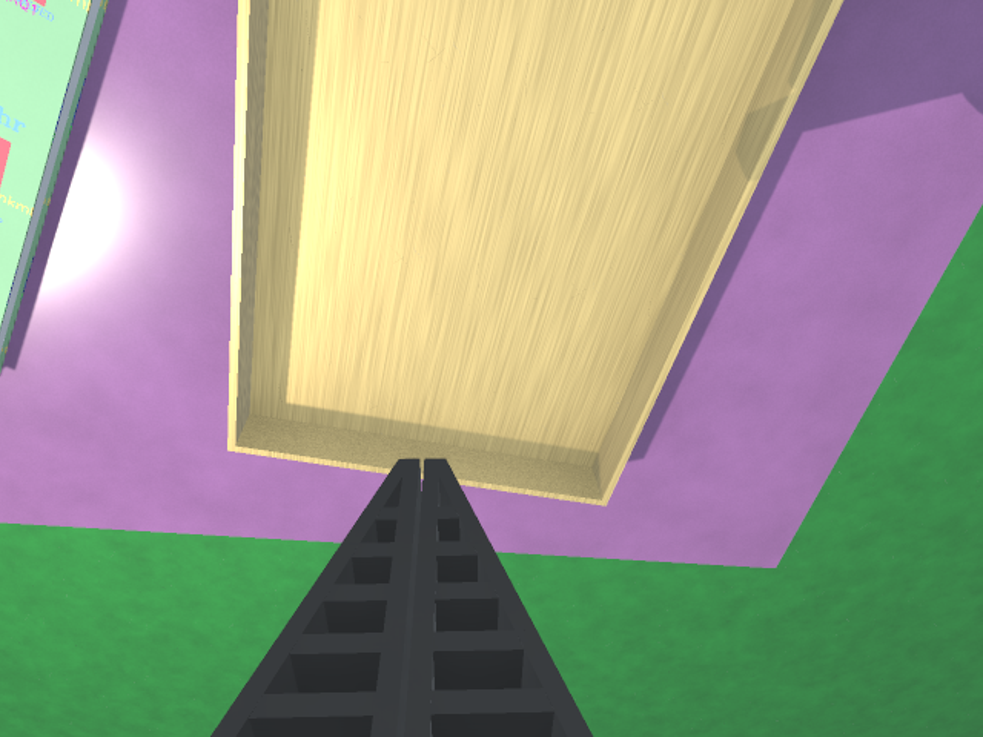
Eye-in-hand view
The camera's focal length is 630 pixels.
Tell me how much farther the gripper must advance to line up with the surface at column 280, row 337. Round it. 12 cm.
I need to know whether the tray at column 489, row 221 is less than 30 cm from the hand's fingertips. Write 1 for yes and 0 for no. 1
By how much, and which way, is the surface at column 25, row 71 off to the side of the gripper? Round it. 12 cm left.
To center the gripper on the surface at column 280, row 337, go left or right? Left.
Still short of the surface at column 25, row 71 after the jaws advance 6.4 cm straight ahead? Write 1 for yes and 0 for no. 1
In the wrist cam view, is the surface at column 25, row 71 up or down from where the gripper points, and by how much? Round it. 6 cm up.
